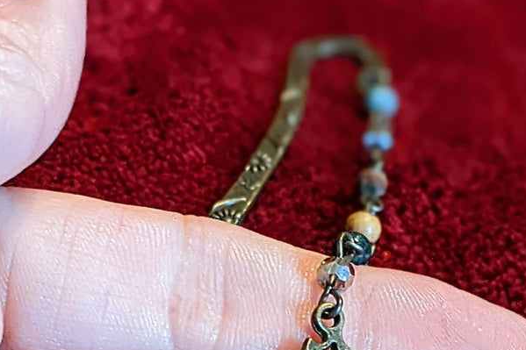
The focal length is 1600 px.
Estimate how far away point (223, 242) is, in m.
0.216
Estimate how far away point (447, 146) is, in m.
0.260
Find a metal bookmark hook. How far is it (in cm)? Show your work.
Location: (294, 114)
Opposite edges: (215, 218), (356, 37)
Apparent size = sqrt((356 - 215)^2 + (218 - 37)^2) = 229 px
True size: about 3.7 cm
Depth = focal length * true size / apparent size = 1600 * 3.7 / 229 = 25.9 cm
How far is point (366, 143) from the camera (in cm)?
25.6
